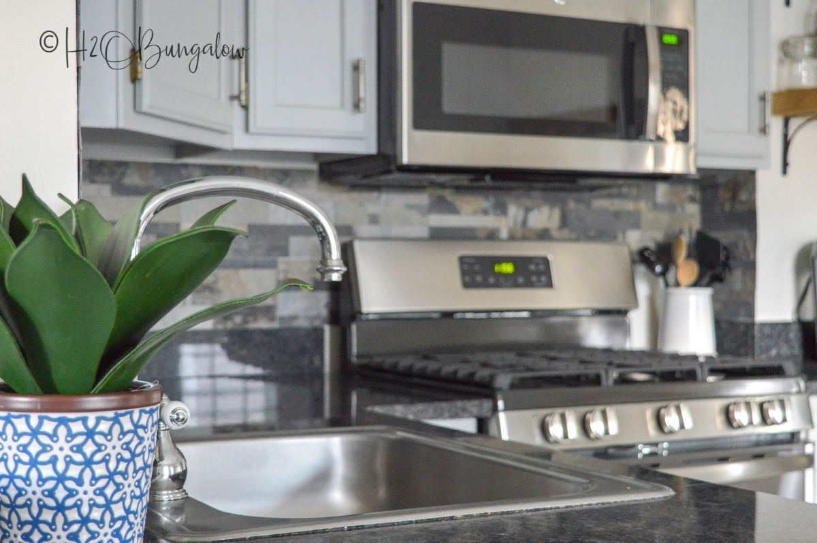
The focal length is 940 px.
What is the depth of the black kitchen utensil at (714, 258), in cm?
274.8
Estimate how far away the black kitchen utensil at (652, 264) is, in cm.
273.2
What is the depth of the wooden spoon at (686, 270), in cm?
272.7
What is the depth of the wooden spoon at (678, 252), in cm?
273.8
